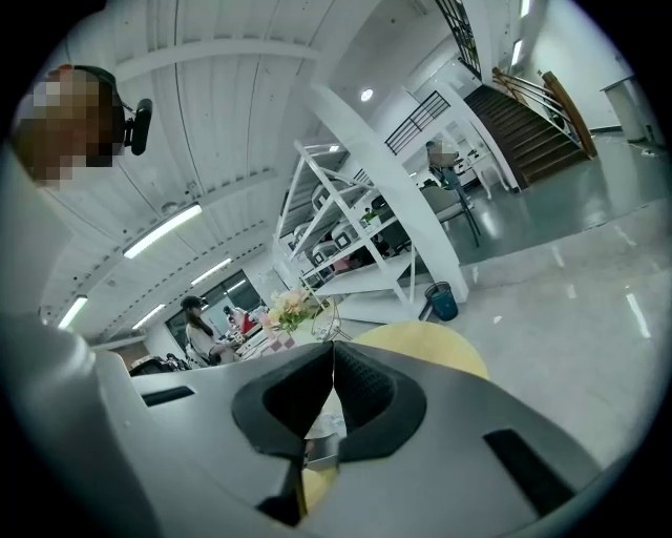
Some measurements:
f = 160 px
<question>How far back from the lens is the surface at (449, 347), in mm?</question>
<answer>Roughly 323 millimeters</answer>
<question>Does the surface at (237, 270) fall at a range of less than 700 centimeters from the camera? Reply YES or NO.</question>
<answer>YES</answer>
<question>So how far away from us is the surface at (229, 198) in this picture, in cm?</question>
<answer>Roughly 206 centimeters</answer>
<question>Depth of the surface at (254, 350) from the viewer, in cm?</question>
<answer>Roughly 120 centimeters</answer>
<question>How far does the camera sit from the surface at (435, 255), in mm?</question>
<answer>Roughly 1289 millimeters</answer>
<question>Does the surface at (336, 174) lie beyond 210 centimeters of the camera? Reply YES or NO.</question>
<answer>NO</answer>
